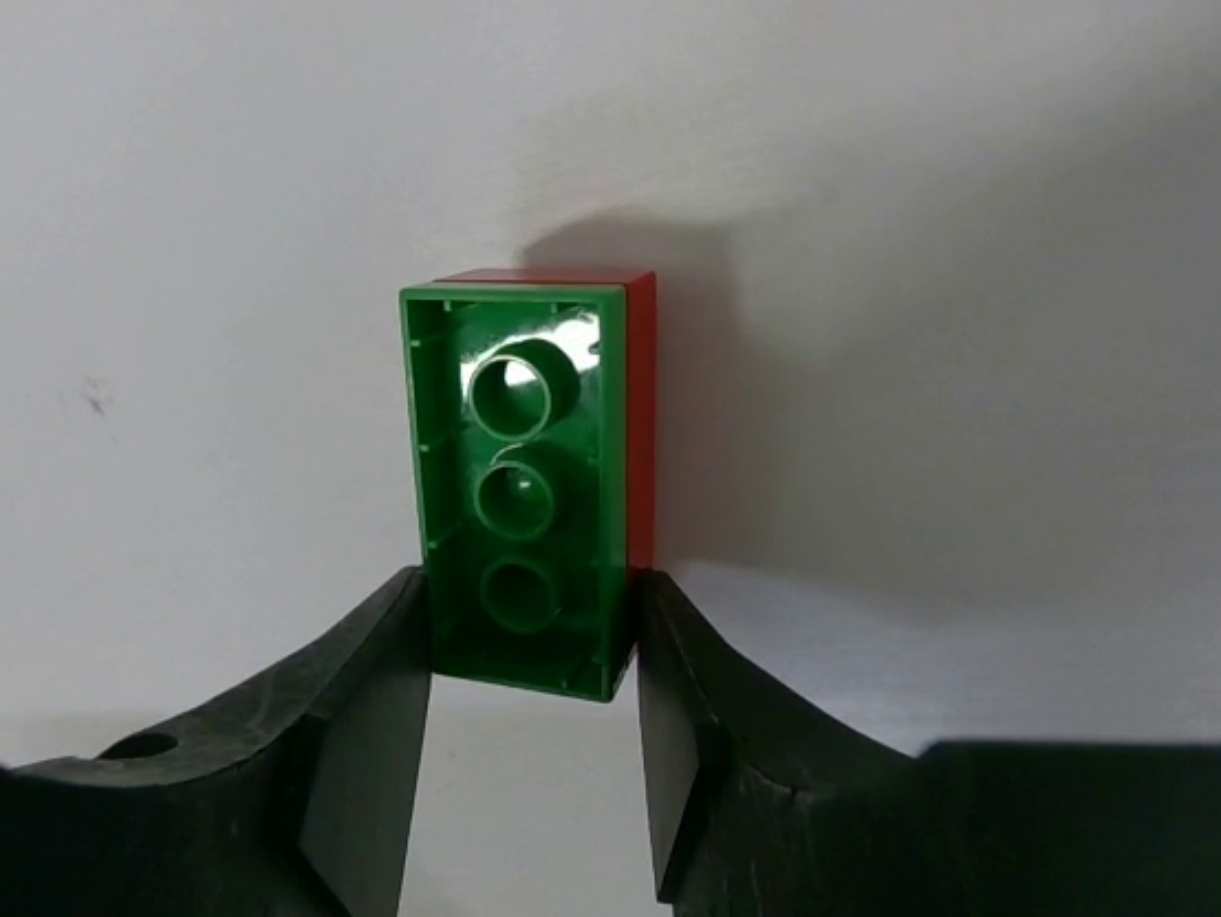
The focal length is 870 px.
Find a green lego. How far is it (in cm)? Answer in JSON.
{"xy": [516, 369], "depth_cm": 12.9}
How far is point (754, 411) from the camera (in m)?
0.14
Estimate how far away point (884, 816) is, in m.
0.04
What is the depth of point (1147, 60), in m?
0.11
